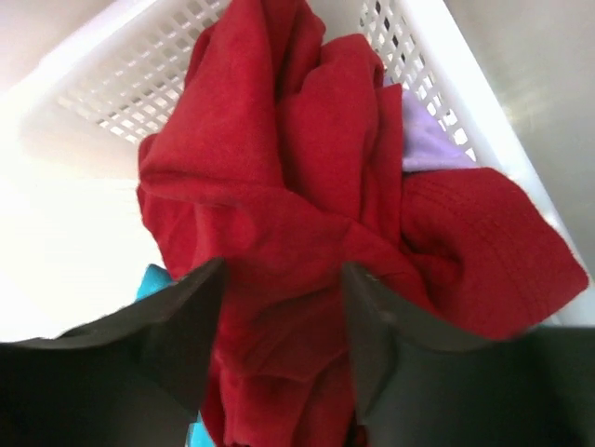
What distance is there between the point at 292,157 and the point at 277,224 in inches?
1.39

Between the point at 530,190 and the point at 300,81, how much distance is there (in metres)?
0.106

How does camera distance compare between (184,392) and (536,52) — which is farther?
(536,52)

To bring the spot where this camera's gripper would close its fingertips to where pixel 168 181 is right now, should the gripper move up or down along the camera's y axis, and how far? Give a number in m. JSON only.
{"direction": "up", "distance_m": 0.035}

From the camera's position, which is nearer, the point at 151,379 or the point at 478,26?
the point at 151,379

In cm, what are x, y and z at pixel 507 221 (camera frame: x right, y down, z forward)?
(7.5, -0.3, 12.9)

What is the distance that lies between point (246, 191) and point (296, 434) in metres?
0.103

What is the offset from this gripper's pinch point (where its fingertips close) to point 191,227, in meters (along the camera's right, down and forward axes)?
(-0.058, -0.017, 0.070)

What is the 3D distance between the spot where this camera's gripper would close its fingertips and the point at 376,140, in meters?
0.069

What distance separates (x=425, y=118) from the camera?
6.35 inches

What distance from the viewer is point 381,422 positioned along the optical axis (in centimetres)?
8.5

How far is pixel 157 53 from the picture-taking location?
225 mm

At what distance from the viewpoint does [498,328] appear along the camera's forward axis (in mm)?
132

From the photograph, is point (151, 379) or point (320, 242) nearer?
point (151, 379)

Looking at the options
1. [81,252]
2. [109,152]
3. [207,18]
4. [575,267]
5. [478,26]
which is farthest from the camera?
[81,252]

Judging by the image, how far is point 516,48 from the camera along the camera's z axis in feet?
0.777

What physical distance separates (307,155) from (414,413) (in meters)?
0.107

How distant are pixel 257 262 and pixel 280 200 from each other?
0.025 meters

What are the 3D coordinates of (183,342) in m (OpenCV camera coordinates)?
(-0.031, 0.031, 0.098)

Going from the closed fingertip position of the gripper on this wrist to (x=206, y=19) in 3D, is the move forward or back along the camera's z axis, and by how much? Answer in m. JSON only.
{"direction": "forward", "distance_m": 0.060}

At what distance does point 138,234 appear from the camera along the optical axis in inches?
11.82

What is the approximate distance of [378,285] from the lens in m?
0.112

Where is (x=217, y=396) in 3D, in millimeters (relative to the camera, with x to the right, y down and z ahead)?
(-42, 86, 186)

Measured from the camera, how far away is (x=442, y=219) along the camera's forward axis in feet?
0.450

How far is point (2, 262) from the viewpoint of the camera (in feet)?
1.205

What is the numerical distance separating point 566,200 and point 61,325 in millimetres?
436

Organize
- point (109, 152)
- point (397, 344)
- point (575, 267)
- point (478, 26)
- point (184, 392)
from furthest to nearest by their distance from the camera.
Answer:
1. point (109, 152)
2. point (478, 26)
3. point (575, 267)
4. point (184, 392)
5. point (397, 344)
